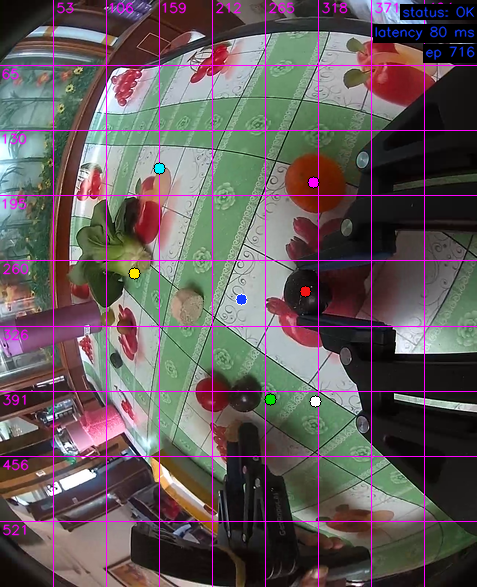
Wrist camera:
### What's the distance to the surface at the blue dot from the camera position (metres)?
0.174 m

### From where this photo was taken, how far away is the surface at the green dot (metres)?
0.173 m

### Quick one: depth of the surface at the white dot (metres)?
0.151 m

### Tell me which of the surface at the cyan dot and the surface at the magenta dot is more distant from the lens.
the surface at the cyan dot

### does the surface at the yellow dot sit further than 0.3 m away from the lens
nope

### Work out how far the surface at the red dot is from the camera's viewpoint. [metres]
0.111 m

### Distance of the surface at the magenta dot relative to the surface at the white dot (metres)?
0.148 m

